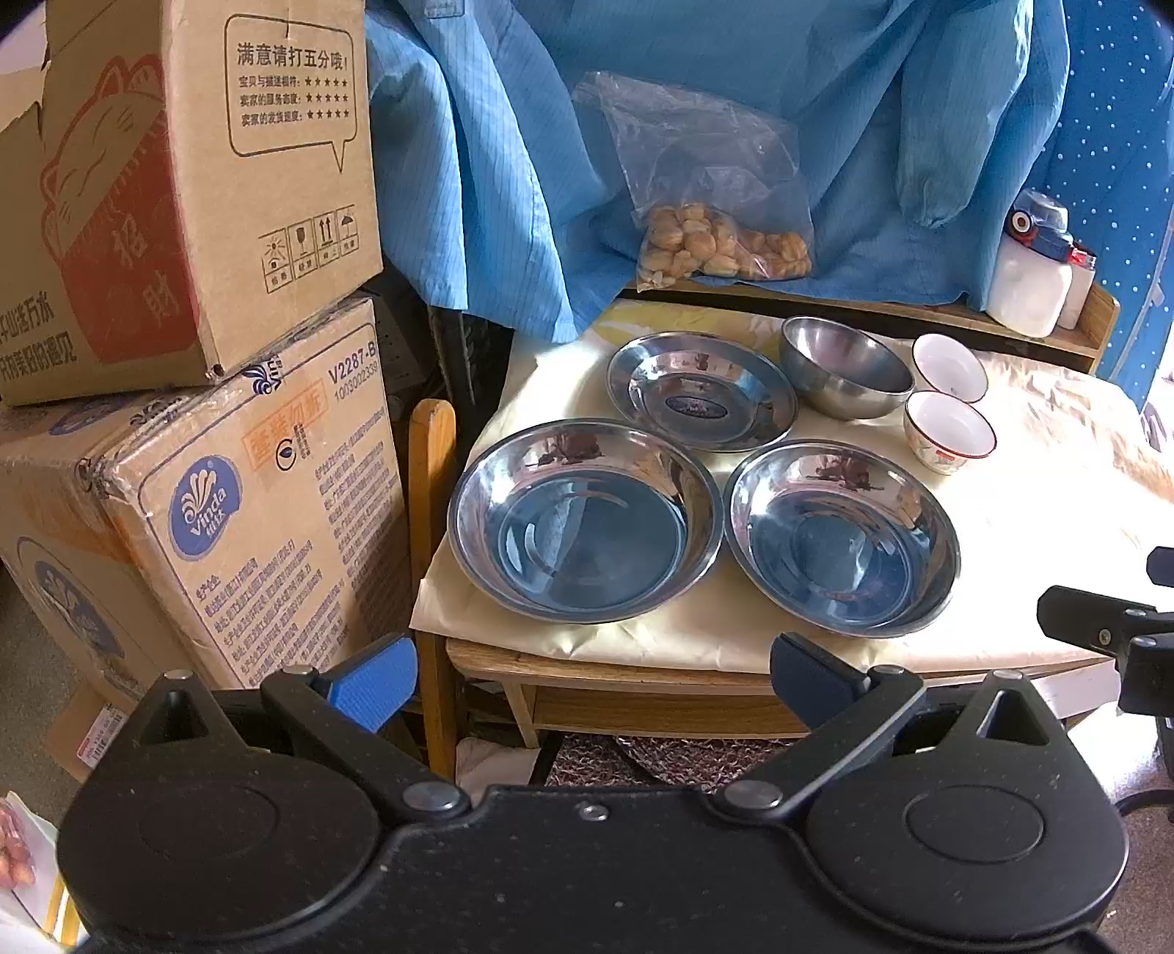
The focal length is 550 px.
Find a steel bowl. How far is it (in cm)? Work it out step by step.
Pixel: (572, 521)
Edge pixels: (448, 521), (722, 521)
Span in the image = 722 − 448 = 274 px
Real span ≈ 16.9 cm
Depth = focal length × real span / span in the image = 550 × 16.9 / 274 = 33.9 cm
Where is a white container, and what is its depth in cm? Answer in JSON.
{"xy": [1029, 286], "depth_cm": 41.9}
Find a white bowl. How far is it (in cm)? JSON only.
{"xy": [931, 415], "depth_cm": 42.3}
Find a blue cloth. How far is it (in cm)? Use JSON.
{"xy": [923, 111], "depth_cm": 36.7}
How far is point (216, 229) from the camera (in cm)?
17.1
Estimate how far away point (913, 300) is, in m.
0.490
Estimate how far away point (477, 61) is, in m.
0.265
